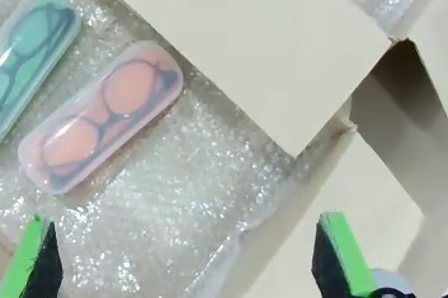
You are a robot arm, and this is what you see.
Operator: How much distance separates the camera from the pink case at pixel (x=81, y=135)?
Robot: Its depth is about 42.3 cm.
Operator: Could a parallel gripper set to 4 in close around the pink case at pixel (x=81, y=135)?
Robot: yes
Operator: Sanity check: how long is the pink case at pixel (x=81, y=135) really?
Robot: 17.4 cm, roughly.
